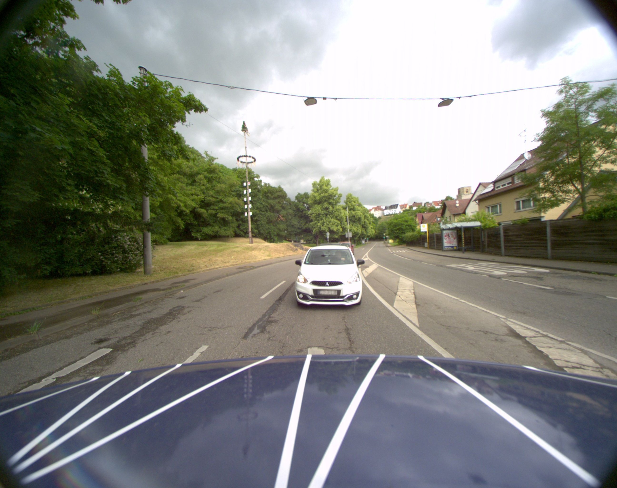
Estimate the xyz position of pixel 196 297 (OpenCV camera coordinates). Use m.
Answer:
(-3.78, 1.70, 7.26)

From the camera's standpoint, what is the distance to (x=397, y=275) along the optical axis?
1041 cm

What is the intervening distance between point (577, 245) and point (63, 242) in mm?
20779

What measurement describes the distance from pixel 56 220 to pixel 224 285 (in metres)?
5.41

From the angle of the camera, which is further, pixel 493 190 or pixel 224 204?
pixel 224 204

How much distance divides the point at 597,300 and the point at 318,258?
7.33 metres

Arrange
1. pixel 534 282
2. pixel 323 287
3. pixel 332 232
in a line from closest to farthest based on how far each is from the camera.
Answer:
pixel 323 287
pixel 534 282
pixel 332 232

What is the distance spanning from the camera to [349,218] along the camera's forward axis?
203 ft

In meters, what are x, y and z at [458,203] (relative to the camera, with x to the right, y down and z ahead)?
(32.87, -9.45, 47.99)

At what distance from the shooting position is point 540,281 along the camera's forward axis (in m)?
7.91

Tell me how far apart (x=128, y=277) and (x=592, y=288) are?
17.6 metres

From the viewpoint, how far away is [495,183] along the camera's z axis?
27.9 meters

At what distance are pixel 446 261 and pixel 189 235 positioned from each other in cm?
4660

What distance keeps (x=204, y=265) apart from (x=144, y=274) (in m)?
4.45

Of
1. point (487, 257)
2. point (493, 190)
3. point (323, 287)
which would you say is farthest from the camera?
point (493, 190)

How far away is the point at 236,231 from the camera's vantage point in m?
44.4

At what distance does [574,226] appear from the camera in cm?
1015

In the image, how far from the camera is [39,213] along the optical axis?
21.1 ft

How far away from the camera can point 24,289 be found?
6617 millimetres

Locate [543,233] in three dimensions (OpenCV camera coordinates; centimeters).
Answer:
(1259, -69, 1165)

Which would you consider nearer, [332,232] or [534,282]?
[534,282]

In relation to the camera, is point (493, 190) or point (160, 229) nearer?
point (160, 229)

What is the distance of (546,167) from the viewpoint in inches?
439
